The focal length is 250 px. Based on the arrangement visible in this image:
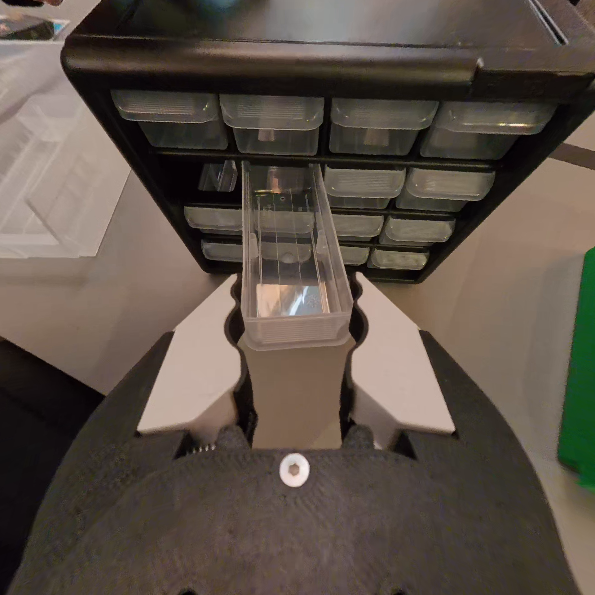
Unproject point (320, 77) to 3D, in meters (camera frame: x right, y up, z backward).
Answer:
(0.011, 0.103, -0.117)

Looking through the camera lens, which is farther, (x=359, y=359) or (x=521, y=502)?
(x=359, y=359)

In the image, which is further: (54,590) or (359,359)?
(359,359)

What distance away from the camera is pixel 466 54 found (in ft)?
0.370

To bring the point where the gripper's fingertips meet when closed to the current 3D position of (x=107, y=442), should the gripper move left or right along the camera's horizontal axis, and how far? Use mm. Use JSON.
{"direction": "left", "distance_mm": 44}

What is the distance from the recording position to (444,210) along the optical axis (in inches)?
8.06

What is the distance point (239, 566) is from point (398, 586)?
2.4 centimetres

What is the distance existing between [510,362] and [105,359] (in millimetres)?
437

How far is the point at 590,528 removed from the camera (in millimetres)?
212

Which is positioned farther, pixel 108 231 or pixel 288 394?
pixel 108 231

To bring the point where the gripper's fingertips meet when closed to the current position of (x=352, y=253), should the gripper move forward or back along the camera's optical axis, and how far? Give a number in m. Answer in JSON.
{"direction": "forward", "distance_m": 0.107}

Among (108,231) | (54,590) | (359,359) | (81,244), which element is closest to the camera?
(54,590)

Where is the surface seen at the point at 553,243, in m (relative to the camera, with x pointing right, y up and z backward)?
(0.338, 0.071, -0.329)

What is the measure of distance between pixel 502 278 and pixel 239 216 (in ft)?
1.054

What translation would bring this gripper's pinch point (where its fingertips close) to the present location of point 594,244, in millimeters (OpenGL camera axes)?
(391, 55, -176)

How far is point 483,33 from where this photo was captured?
12.0cm

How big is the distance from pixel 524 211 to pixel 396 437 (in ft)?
1.444

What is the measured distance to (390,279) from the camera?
291mm

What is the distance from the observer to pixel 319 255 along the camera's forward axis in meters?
0.165

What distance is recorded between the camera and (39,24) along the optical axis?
50.2 cm

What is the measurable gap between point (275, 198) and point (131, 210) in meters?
0.283

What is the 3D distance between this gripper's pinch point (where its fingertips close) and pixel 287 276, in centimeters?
1.1

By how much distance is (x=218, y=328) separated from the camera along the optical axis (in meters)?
0.090

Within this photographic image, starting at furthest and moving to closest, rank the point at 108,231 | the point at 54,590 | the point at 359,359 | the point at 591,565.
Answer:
1. the point at 108,231
2. the point at 591,565
3. the point at 359,359
4. the point at 54,590

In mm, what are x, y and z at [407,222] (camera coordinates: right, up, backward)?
(94, 64, -213)

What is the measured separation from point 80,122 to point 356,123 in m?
0.328

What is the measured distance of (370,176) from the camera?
173 millimetres
